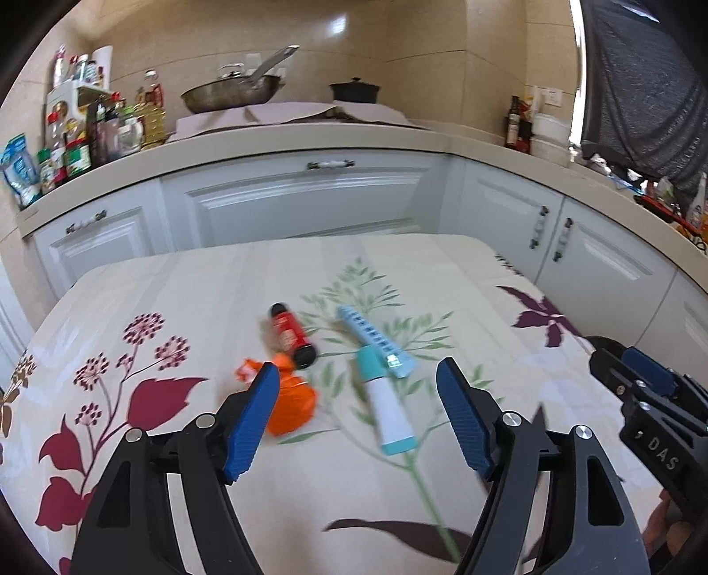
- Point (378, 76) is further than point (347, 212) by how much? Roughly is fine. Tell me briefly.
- 0.27 meters more distance.
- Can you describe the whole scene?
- A table with a floral cover stands in a kitchen, holding a few small objects in orange, red, blue and white. Behind it are pale cabinets and a counter with bottles and cookware. Black gripper parts with blue pads reach in from the bottom and right of the view.
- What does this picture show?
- It shows a kitchen with a few small objects on a flower-patterned table, seen past black gripper jaws with blue pads.
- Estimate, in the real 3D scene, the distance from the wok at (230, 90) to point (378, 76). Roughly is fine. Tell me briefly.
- Around 0.79 meters.
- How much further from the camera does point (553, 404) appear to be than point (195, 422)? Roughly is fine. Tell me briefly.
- 0.11 meters more distance.
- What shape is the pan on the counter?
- The pan is round and bowl-like, with a long handle sticking out.
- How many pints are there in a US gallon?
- Eight pints
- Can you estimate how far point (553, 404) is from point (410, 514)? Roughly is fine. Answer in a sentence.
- I get 0.16 meters.
